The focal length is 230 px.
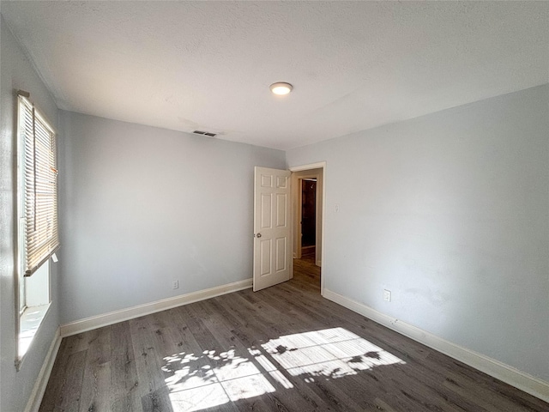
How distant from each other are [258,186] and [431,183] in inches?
91.3

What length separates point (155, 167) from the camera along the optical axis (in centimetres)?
294

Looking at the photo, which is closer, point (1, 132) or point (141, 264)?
point (1, 132)

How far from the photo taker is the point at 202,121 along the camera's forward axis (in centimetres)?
271

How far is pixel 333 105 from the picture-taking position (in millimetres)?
2197

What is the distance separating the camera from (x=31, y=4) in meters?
1.10

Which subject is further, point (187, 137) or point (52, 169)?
point (187, 137)

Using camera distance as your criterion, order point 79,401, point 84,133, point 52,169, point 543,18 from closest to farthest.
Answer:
point 543,18
point 79,401
point 52,169
point 84,133

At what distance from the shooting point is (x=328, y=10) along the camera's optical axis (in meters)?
1.11

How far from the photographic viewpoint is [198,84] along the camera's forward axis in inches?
72.4

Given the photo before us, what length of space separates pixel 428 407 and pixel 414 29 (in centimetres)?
248

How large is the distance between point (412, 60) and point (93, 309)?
150 inches

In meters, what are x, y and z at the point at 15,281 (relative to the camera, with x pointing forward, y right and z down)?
(1.33, -1.51, 0.44)

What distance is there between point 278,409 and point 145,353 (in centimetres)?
139

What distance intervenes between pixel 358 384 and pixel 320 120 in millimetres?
2567

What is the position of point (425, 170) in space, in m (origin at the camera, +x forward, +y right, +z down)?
(2.42, 1.60, -0.38)

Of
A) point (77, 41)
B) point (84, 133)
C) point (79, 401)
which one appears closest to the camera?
point (77, 41)

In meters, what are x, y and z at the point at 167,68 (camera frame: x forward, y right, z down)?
(1.62, -0.76, -0.98)

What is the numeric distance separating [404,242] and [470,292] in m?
0.71

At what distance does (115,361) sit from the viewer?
207 centimetres

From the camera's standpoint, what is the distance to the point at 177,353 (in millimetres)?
2201

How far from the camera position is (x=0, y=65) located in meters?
1.15

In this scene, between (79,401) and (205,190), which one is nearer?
(79,401)
